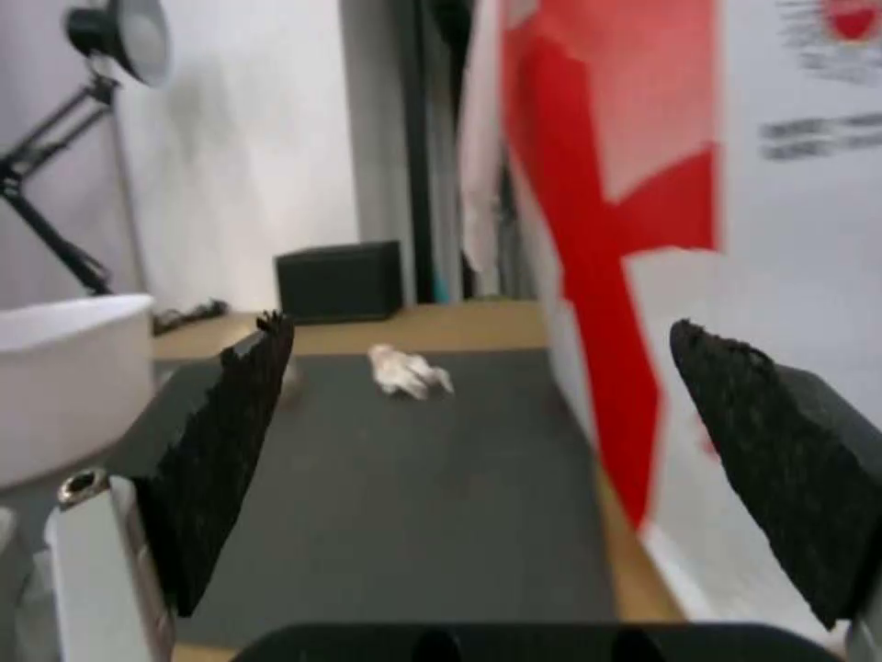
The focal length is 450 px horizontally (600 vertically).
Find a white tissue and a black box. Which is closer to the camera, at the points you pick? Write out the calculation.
White tissue: pixel (400, 370), depth ≈ 47.8 cm
Black box: pixel (329, 283), depth ≈ 76.9 cm
Comparison: 47.8 < 76.9
Answer: white tissue
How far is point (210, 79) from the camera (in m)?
0.886
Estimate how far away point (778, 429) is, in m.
0.088
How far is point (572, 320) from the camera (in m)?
0.250
